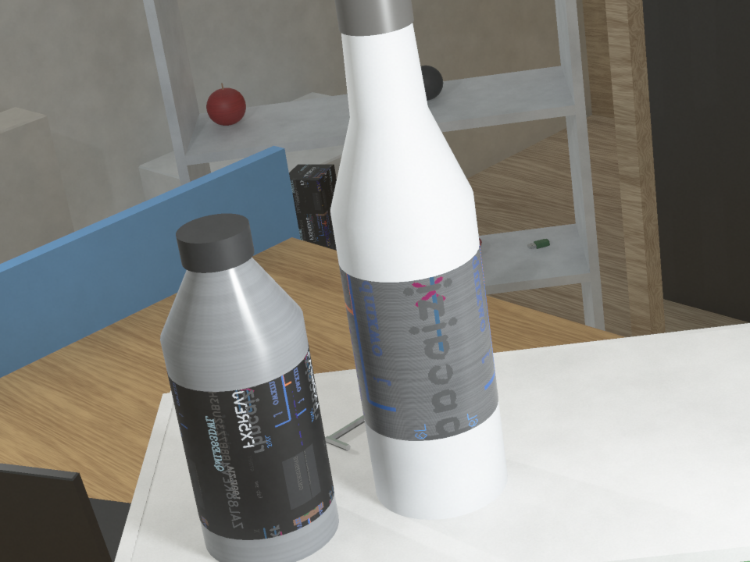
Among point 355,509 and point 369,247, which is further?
point 355,509

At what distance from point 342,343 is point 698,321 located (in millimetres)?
2048

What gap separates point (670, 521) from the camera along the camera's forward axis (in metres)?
0.655

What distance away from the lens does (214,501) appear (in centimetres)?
65.7

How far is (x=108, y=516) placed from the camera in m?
1.317

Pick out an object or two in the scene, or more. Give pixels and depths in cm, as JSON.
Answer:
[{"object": "bottle", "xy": [246, 401], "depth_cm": 63.1}]

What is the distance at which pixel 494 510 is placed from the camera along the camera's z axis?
681 mm

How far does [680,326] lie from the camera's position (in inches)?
136.83

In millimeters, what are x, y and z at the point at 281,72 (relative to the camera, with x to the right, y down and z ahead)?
(-234, -521, 3910)

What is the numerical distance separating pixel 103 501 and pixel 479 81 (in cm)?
133.3

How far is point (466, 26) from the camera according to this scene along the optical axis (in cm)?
434.9

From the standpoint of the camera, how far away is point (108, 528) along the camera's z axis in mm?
1299

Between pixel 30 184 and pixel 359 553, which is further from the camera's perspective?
pixel 30 184

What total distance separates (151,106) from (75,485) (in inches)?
108.77

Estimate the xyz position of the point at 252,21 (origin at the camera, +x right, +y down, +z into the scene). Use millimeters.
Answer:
(-298, -633, 3811)

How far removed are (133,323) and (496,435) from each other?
1.058 m

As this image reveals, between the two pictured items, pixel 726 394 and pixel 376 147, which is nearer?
pixel 376 147

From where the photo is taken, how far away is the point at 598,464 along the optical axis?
703 millimetres
